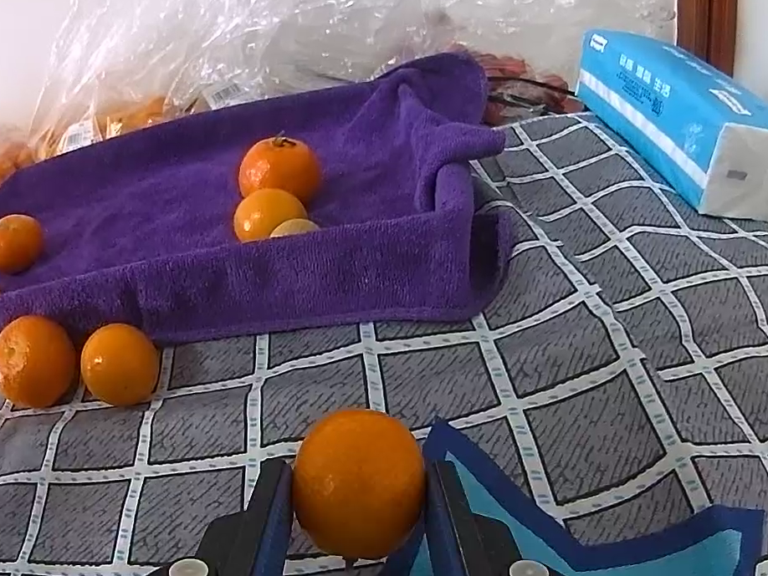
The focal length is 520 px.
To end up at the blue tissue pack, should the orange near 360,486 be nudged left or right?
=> right
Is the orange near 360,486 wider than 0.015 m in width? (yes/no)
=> Yes
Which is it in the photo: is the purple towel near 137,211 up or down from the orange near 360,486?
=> up
